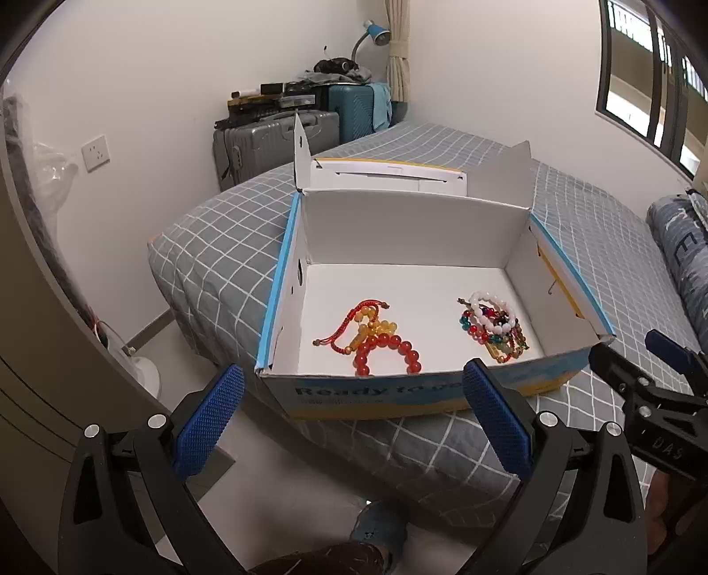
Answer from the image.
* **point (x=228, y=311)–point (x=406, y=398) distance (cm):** 27
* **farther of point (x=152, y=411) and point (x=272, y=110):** point (x=272, y=110)
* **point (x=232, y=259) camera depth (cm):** 40
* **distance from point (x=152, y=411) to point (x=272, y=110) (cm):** 98
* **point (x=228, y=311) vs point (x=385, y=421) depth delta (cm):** 10
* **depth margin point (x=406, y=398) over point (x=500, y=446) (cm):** 13
